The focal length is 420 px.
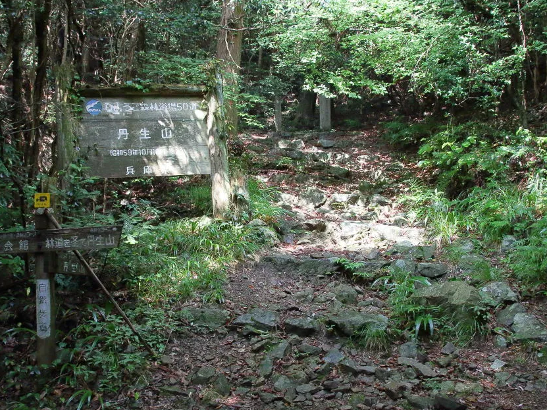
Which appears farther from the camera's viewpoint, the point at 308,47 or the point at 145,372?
the point at 308,47

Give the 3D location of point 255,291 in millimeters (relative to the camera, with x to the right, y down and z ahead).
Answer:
(-244, 1191, 5812)

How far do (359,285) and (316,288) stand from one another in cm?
63

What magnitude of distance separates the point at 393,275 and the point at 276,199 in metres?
3.86

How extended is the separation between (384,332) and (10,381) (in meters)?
3.78

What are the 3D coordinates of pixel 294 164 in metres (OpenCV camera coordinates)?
(0.59, -1.11, 11.68)

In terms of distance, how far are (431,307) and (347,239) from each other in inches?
106

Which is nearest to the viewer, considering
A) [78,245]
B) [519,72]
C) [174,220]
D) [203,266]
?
[78,245]

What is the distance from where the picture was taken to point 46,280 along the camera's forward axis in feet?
13.2

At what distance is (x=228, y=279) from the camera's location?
5.91 meters

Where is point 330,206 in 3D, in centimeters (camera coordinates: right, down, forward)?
(127, 5, 933)

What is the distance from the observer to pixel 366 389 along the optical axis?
405cm

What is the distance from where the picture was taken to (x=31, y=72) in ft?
21.3

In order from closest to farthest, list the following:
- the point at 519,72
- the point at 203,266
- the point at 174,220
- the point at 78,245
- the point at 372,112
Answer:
the point at 78,245 < the point at 203,266 < the point at 174,220 < the point at 519,72 < the point at 372,112

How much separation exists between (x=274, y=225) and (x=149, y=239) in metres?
2.35

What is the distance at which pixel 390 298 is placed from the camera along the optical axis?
545cm

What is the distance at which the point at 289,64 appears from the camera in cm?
1197

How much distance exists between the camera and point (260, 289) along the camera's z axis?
5.87m

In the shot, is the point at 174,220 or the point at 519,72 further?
the point at 519,72

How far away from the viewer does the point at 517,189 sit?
7.40 metres

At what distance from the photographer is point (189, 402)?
3917 mm

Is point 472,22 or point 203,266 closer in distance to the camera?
point 203,266

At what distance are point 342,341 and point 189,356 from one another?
171 cm
